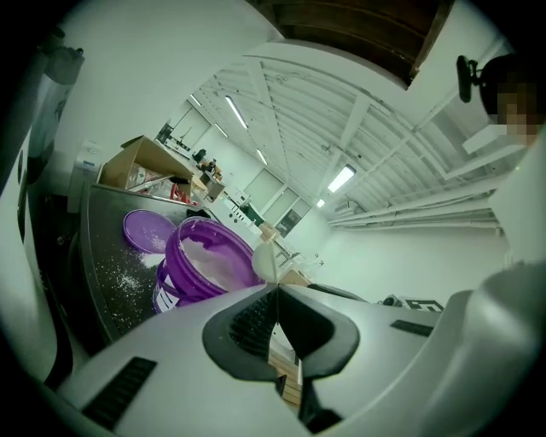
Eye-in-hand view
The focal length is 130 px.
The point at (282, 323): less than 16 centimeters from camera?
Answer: Yep.
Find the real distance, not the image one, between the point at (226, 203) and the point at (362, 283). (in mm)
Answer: A straight line from the point at (226, 203) to the point at (362, 283) would be 3366 millimeters long.
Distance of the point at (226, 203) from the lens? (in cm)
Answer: The camera sees the point at (226, 203) at a depth of 325.3 centimeters.
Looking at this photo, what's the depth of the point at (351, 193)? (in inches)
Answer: The camera is separated from the point at (351, 193) by 110.0 inches.
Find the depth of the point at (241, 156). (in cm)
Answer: The point at (241, 156) sits 454.7 centimeters from the camera.
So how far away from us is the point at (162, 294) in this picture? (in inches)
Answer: Measured from the camera, the point at (162, 294) is 5.4 inches away.
